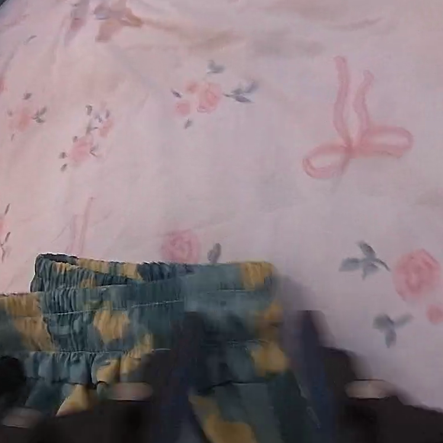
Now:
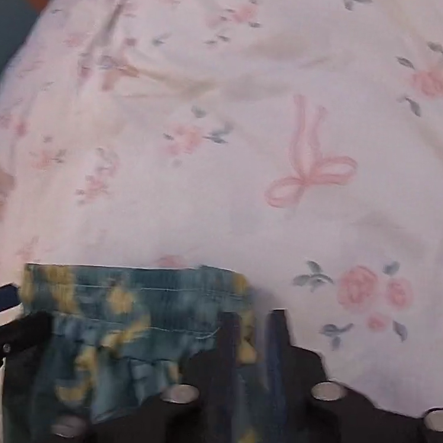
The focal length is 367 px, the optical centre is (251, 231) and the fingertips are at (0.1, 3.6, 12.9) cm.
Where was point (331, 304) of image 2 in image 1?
[387, 293]
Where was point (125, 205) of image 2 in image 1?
[121, 169]
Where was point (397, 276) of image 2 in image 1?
out of view
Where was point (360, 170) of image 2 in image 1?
[416, 143]
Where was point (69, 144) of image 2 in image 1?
[53, 101]
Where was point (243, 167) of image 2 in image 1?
[274, 131]
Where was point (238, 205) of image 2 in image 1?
[268, 173]
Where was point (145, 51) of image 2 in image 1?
[151, 1]
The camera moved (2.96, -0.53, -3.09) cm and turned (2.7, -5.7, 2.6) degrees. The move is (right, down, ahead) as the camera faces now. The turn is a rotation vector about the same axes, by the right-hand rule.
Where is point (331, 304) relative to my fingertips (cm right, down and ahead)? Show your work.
In image 1: (387, 293)
Lens distortion: small
Corrected for the turn = (387, 293) rotated by (-2.7, 5.7, -2.6) degrees = (435, 307)
Disparity in x = 435 - 331 = 104 px
Pixels from centre = 435 - 251 = 184 px
Depth = (focal length * move right - pixels from centre * move ahead) / disparity = (367 * 2.96 - 184 * (-3.09)) / 104 = (1086.32 - (-568.56)) / 104 = 1654.88 / 104 = 15.9 cm
Right of the camera: about 3.6 cm
Down from the camera: about 3.3 cm
Offset = (right, down, depth) - fingertips = (3.6, 3.3, 15.9) - (0.1, 3.6, 12.9) = (3.5, -0.3, 3.0) cm
Between the fingers? no
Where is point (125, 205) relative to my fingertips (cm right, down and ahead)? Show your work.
In image 1: (121, 169)
Lens distortion: small
Corrected for the turn = (121, 169) rotated by (-2.7, 5.7, -2.6) degrees = (159, 193)
Disparity in x = 159 - 125 = 34 px
Pixels from centre = 159 - 251 = -92 px
Depth = (focal length * move right - pixels from centre * move ahead) / disparity = (367 * 2.96 - (-92) * (-3.09)) / 34 = (1086.32 - 284.28) / 34 = 802.04 / 34 = 23.6 cm
Right of the camera: about -8.5 cm
Down from the camera: about -1.8 cm
Offset = (right, down, depth) - fingertips = (-8.5, -1.8, 23.6) - (0.1, 3.6, 12.9) = (-8.6, -5.4, 10.7) cm
Between the fingers? no
